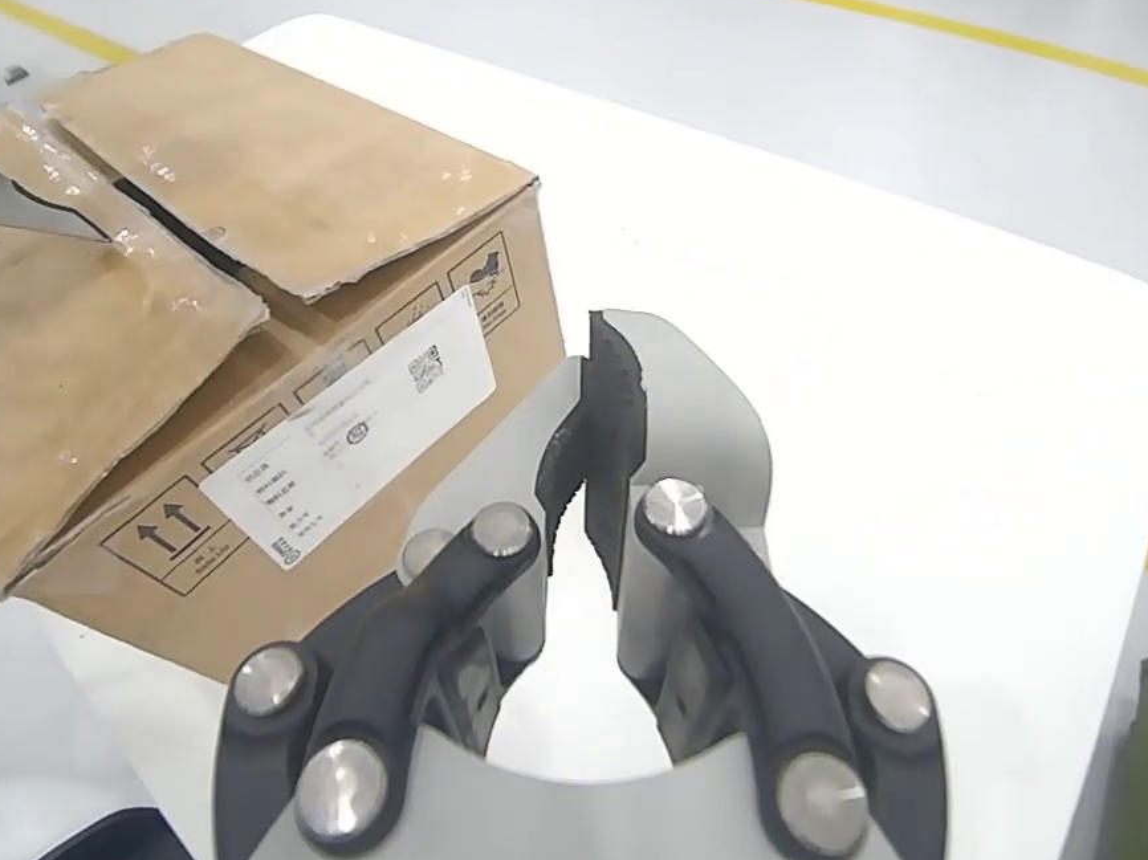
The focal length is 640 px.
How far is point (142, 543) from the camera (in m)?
0.214
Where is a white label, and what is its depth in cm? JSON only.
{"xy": [357, 441], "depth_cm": 26.9}
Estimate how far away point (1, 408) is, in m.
0.225
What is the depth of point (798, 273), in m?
0.452
